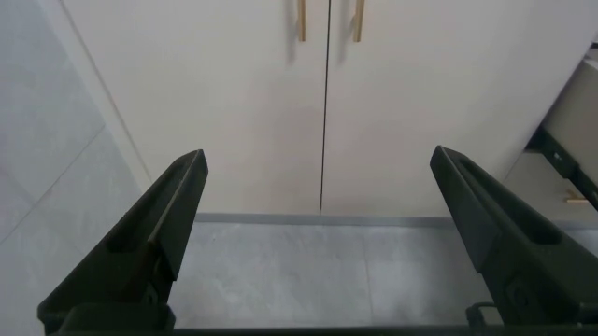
quick q: the grey floor located at (308, 280) under 200 centimetres from the cam?
=> Yes.
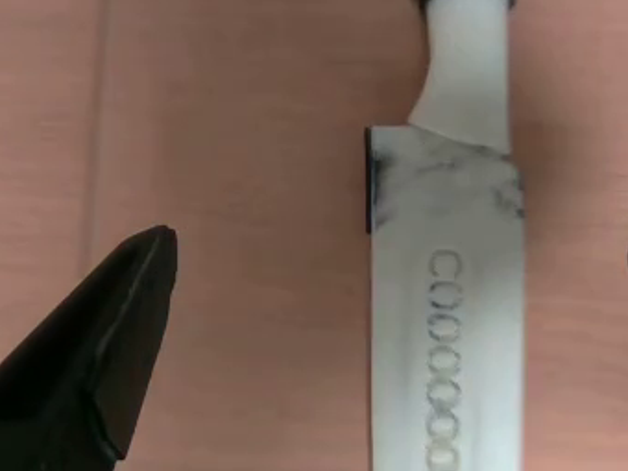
quick q: the knife located at (444, 350) under 9.4 centimetres from the cam?
=> No.
